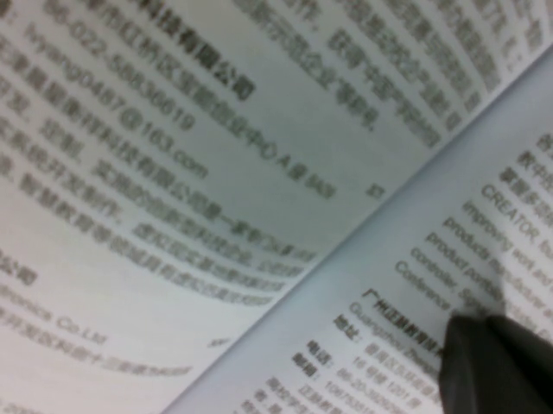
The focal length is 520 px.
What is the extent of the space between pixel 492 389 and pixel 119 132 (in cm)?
7.4

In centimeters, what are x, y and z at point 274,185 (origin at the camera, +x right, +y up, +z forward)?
(0.0, 0.6, 9.5)

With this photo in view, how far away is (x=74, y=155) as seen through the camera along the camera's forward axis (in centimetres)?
8.6

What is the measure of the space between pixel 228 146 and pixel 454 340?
0.058 m

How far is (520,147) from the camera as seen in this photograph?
102 millimetres

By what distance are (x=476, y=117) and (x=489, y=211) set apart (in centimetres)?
1.9

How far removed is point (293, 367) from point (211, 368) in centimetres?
2.0

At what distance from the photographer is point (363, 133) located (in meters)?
0.095

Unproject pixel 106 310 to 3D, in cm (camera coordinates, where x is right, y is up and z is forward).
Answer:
(-3.2, -1.7, 10.0)

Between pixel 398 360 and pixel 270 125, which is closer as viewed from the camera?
pixel 270 125

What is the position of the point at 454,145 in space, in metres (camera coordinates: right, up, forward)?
(0.037, 0.015, 0.105)

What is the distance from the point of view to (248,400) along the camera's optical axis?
0.123 m

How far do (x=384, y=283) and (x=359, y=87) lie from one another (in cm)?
4.3

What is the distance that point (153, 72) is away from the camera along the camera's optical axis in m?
0.083

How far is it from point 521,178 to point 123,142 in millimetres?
76

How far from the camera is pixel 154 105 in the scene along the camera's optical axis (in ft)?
0.277

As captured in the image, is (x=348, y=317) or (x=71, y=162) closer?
(x=71, y=162)

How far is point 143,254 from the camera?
95 millimetres

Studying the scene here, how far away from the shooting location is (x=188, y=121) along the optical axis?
0.086 metres

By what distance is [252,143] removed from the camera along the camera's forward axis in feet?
0.294
